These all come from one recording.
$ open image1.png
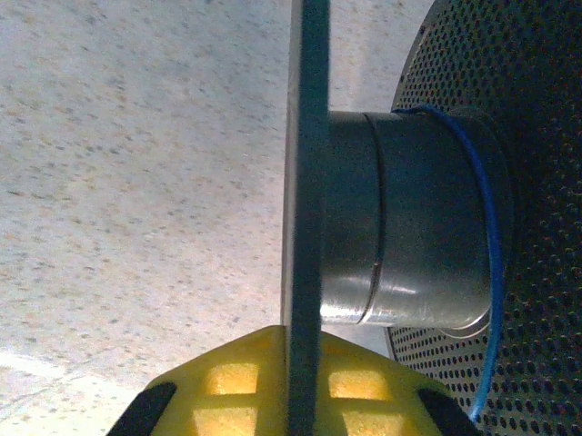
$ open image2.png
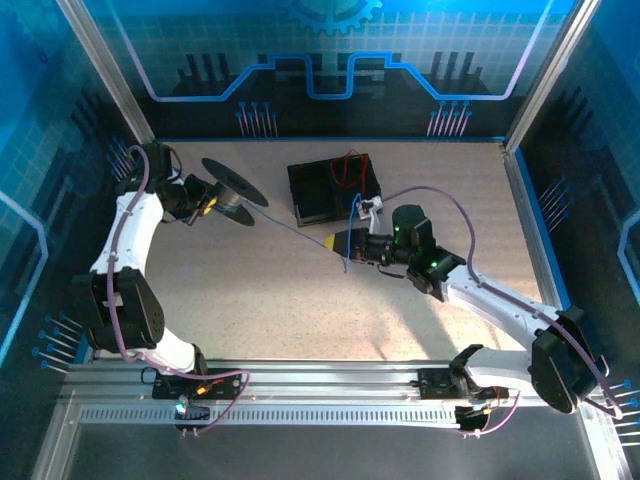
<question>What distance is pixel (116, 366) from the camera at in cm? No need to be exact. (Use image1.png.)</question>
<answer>about 25 cm</answer>
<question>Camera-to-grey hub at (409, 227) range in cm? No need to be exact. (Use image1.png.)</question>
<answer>about 11 cm</answer>
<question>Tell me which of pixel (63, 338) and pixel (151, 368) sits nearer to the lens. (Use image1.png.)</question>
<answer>pixel (63, 338)</answer>
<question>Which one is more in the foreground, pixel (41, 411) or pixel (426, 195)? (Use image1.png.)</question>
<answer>pixel (426, 195)</answer>
